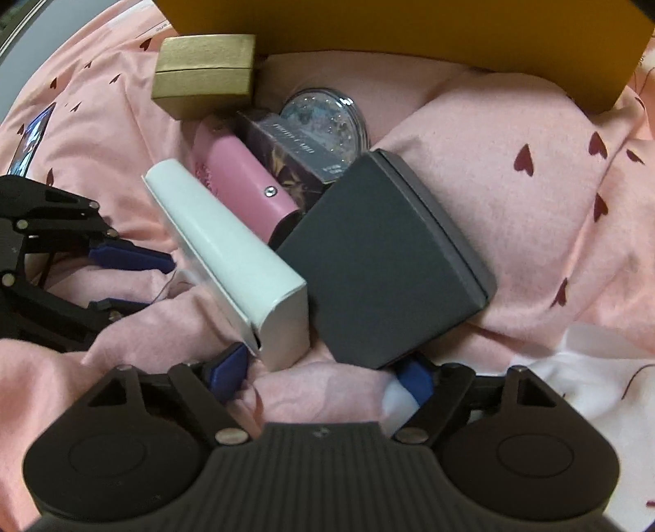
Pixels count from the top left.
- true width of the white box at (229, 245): 3.1 cm
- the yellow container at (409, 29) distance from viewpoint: 11.8 cm
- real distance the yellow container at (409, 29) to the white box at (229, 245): 14.5 cm
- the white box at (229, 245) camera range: 12.8 cm
